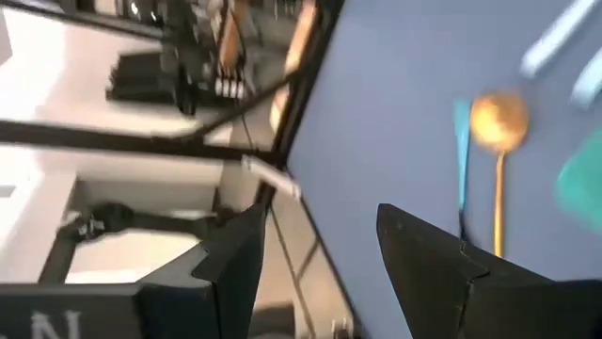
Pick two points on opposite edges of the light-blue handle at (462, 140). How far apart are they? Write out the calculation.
True size ≈ 11.1 cm
Edges: (462, 101), (462, 209)
Size in pixels = 209 - 101 = 108 px
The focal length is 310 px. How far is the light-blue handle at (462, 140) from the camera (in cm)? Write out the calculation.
Distance from the camera = focal length * true size / size in pixels = 310 * 11.1 / 108 = 31.9 cm
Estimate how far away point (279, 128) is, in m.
0.728
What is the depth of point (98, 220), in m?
0.620
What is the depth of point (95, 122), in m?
3.932
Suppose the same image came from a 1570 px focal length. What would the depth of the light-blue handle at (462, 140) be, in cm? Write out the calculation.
Distance from the camera = focal length * true size / size in pixels = 1570 * 11.1 / 108 = 161.4 cm
